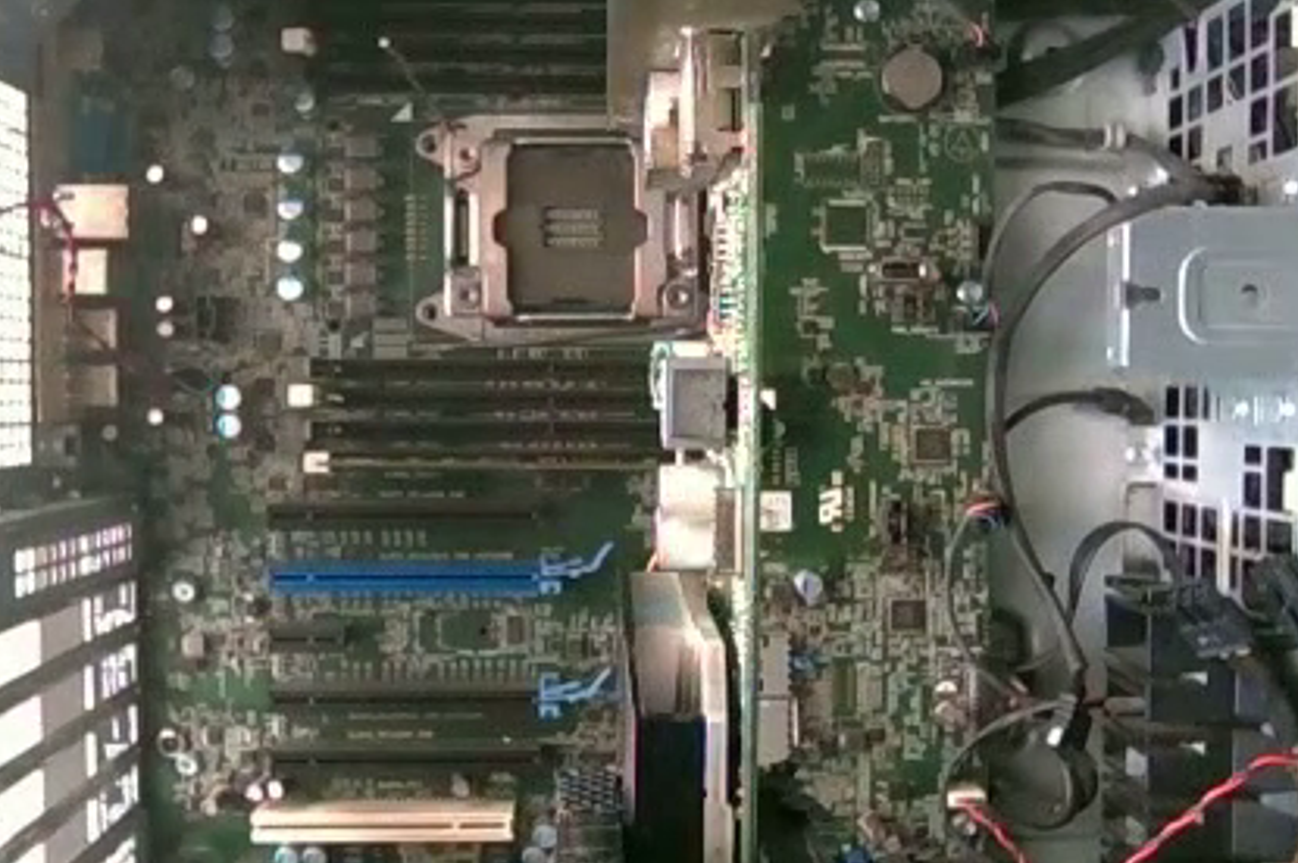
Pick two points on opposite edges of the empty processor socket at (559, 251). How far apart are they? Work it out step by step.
Real size: about 7.2 cm
Edge pixels: (559, 117), (559, 336)
Size in the image = 336 - 117 = 219 px
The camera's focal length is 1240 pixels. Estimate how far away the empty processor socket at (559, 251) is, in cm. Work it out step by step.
Depth = focal length * real size / size in the image = 1240 * 7.2 / 219 = 40.8 cm
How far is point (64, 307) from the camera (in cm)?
38.9
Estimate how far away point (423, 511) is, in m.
0.409
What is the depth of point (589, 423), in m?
0.410
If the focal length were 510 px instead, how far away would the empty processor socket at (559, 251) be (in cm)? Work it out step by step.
Depth = focal length * real size / size in the image = 510 * 7.2 / 219 = 16.8 cm
